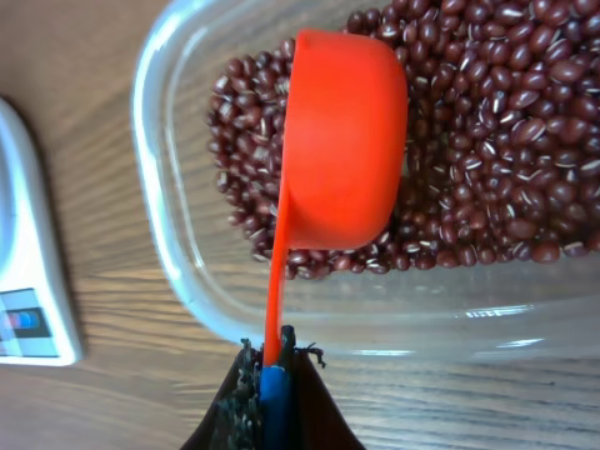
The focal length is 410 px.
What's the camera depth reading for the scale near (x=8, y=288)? 30.0 centimeters.
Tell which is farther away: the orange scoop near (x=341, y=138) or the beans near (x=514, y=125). The beans.
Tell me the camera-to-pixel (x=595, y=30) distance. 10.7 centimeters.
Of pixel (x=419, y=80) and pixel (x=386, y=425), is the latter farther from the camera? Yes.
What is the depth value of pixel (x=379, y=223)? 10.3 centimeters.
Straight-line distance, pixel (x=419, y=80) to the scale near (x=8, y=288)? 32.4 centimeters.
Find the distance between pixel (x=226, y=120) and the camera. 15.8 centimeters.
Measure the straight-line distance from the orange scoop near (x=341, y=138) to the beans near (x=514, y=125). 6.6 centimeters.
